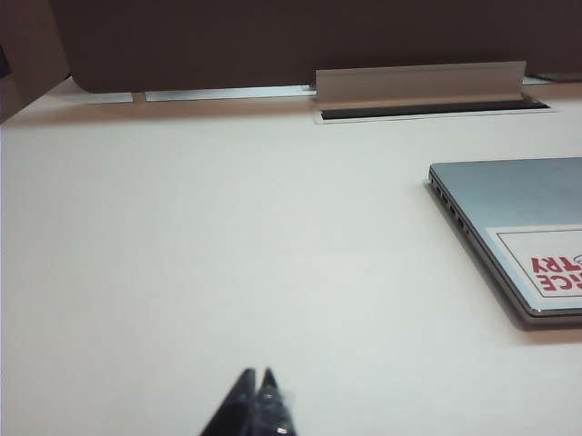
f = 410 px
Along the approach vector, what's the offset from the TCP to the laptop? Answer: It's 0.273 m.
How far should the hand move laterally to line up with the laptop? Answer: 0.205 m right, more or less.
